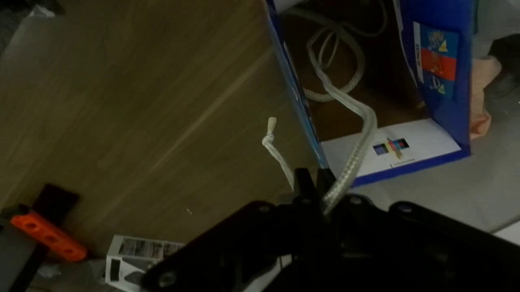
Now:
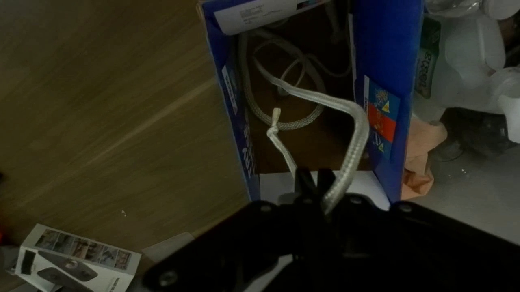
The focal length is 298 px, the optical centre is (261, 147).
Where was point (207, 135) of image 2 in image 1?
[254, 121]
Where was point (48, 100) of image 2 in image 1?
[107, 119]
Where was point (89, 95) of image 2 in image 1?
[142, 106]
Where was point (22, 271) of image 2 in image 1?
[111, 279]
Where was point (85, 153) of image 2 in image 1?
[146, 162]
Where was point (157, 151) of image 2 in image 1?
[210, 146]
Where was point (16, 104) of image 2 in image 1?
[80, 128]
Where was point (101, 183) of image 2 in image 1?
[164, 187]
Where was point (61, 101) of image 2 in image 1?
[118, 117]
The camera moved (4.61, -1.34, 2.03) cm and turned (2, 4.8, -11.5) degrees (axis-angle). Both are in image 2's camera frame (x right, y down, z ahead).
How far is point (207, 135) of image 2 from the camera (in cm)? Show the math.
In image 1: (254, 121)
Lens distortion: small
Corrected for the turn = (254, 121) rotated by (-2, -4.8, 11.5) degrees = (233, 128)
Parallax in x = 233 - 207 = 26 px
Pixels from centre = 233 - 261 = -28 px
Depth = (focal length * move right - pixels from centre * move ahead) / parallax = (298 * 4.61 - (-28) * 2.03) / 26 = (1373.78 - (-56.84)) / 26 = 1430.62 / 26 = 55.0 cm
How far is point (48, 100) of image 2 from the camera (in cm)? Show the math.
In image 1: (107, 119)
Lens distortion: small
Corrected for the turn = (107, 119) rotated by (-2, -4.8, 11.5) degrees = (83, 94)
Parallax in x = 83 - 48 = 35 px
Pixels from centre = 83 - 261 = -178 px
Depth = (focal length * move right - pixels from centre * move ahead) / parallax = (298 * 4.61 - (-178) * 2.03) / 35 = (1373.78 - (-361.34)) / 35 = 1735.12 / 35 = 49.6 cm
